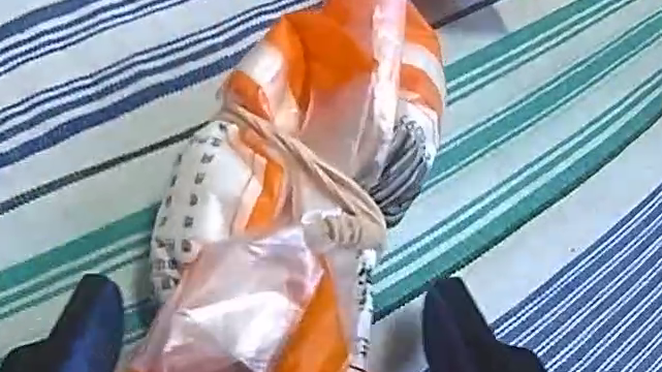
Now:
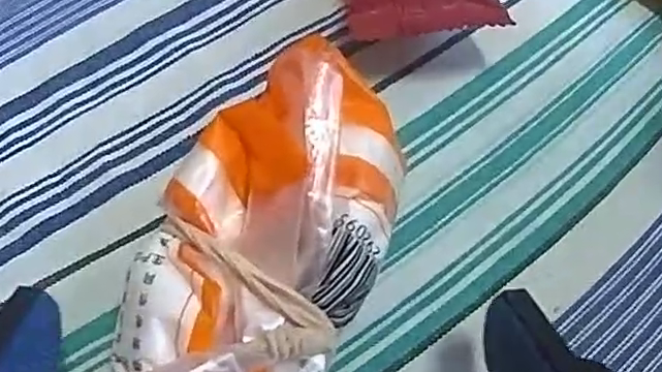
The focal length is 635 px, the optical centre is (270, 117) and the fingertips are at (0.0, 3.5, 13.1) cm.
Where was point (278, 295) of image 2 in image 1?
[338, 183]
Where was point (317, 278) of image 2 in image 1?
[375, 171]
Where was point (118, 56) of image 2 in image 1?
out of view
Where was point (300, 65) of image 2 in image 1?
out of view
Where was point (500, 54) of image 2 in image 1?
[521, 24]
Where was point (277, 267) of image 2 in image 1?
[337, 157]
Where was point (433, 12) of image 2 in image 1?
out of view
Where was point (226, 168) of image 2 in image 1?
[288, 66]
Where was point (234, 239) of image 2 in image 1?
[292, 132]
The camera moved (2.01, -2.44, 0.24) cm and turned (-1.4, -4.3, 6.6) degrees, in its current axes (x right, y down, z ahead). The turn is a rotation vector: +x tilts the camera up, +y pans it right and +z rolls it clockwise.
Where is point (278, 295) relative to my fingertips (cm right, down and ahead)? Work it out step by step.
In image 1: (338, 183)
Lens distortion: small
Without the rotation = (338, 183) rotated by (1.4, 4.3, -6.6) degrees = (393, 157)
Shift in y = 157 - 295 = -138 px
Pixels from centre = 157 - 117 = 40 px
Depth = (focal length · move down - pixels from centre · move ahead) / shift = (635 · (-2.44) - 40 · 0.24) / (-138) = (-1549.4 - 9.6) / (-138) = -1559 / (-138) = 11.3 cm
Right of the camera = (x - centre x) · depth / focal length = (278 - 270) · 11.3 / 635 = 0.1 cm
Down from the camera = (y - centre y) · depth / focal length = (295 - 117) · 11.3 / 635 = 3.2 cm
Offset = (right, down, depth) - fingertips = (0.1, 3.2, 11.3) - (0.0, 3.5, 13.1) = (0.1, -0.3, -1.8) cm
Would closing now pinch that exact spot? yes
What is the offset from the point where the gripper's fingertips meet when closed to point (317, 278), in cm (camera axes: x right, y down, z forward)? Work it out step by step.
In image 1: (375, 171)
Lens distortion: small
Without the rotation = (375, 171) rotated by (1.4, 4.3, -6.6) degrees = (429, 141)
Shift in y = 141 - 278 = -137 px
Pixels from centre = 141 - 117 = 24 px
Depth = (focal length · move down - pixels from centre · move ahead) / shift = (635 · (-2.44) - 24 · 0.24) / (-137) = (-1549.4 - 5.76) / (-137) = -1555.16 / (-137) = 11.4 cm
Right of the camera = (x - centre x) · depth / focal length = (317 - 270) · 11.4 / 635 = 0.8 cm
Down from the camera = (y - centre y) · depth / focal length = (278 - 117) · 11.4 / 635 = 2.9 cm
Offset = (right, down, depth) - fingertips = (0.8, 2.9, 11.4) - (0.0, 3.5, 13.1) = (0.8, -0.6, -1.7) cm
Would closing now pinch that exact spot? yes
